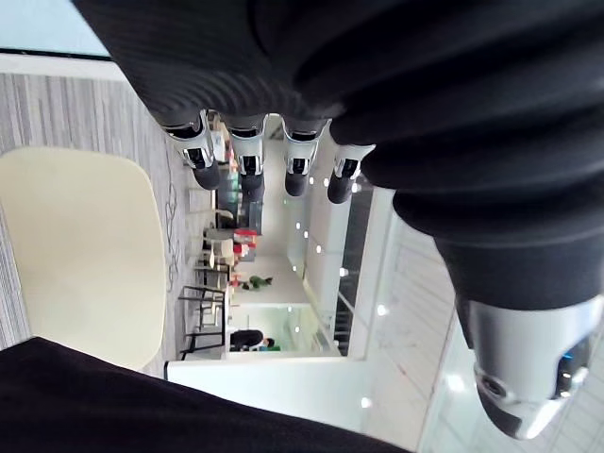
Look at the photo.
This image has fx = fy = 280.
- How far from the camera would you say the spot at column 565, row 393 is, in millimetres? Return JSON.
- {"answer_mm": 93}
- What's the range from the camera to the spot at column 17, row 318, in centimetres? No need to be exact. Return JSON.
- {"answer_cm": 104}
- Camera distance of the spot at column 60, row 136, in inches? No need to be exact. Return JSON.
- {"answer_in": 54}
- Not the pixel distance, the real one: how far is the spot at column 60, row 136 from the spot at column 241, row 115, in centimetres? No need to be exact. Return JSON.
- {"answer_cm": 177}
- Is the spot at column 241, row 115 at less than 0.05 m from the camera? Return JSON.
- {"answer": false}
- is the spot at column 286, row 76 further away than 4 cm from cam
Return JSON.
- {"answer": true}
